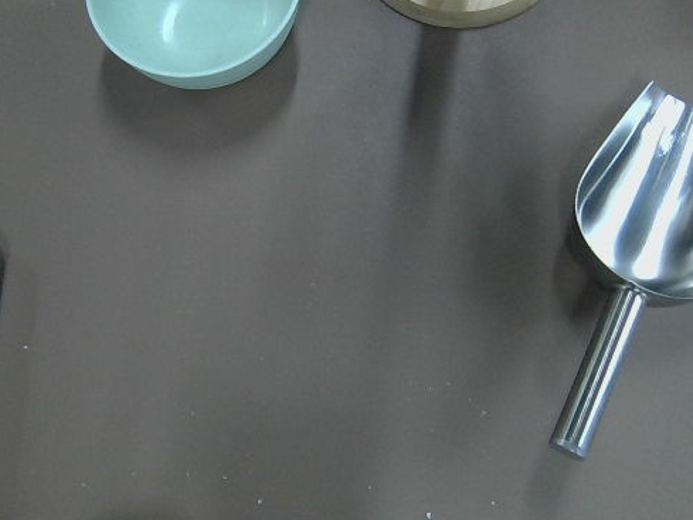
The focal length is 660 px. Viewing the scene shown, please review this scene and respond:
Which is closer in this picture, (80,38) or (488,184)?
(488,184)

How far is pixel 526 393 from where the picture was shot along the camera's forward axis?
0.387 metres

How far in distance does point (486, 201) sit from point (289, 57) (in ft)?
0.537

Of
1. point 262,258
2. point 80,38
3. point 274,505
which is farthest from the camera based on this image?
point 80,38

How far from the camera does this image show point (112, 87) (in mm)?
442

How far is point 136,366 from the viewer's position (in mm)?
399

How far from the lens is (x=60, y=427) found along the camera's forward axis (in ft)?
1.289

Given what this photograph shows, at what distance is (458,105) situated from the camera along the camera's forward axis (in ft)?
1.407

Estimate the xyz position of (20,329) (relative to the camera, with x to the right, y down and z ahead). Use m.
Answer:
(-0.206, 0.044, 0.407)

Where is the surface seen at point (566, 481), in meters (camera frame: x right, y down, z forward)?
(0.124, 0.125, 0.376)

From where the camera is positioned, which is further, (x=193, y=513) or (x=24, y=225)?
(x=24, y=225)

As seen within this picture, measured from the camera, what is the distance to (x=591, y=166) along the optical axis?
0.380m

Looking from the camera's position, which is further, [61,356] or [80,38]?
[80,38]

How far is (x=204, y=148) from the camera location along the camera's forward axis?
1.409 feet

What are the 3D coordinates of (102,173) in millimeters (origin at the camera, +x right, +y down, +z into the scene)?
(-161, -57, 428)

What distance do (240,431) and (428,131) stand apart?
0.222 metres

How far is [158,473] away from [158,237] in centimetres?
14.5

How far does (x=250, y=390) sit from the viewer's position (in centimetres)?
39.3

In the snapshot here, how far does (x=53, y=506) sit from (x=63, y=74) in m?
0.283

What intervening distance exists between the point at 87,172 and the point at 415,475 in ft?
0.931

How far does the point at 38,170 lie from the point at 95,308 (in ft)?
0.341

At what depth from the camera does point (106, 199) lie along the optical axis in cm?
42.4

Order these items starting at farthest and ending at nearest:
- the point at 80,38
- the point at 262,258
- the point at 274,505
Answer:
1. the point at 80,38
2. the point at 262,258
3. the point at 274,505
